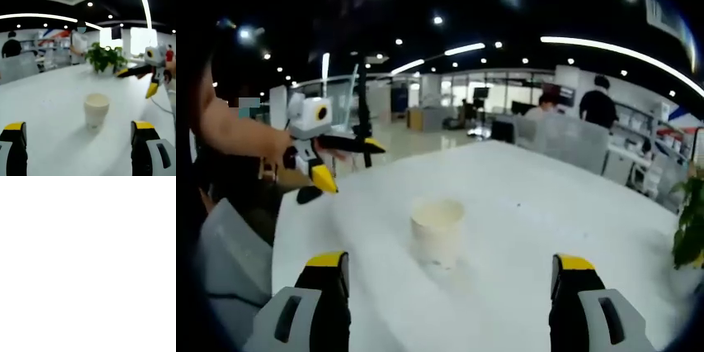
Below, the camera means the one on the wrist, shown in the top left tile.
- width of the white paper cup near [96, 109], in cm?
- Best guess: 6.1 cm.
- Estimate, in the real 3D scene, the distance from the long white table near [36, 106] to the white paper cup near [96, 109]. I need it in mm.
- Approximately 306 mm.
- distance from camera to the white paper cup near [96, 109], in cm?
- Its depth is about 21.3 cm.
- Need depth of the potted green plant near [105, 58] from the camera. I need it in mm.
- 694 mm.
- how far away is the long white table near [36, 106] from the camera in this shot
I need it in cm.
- Approximately 40.3 cm.
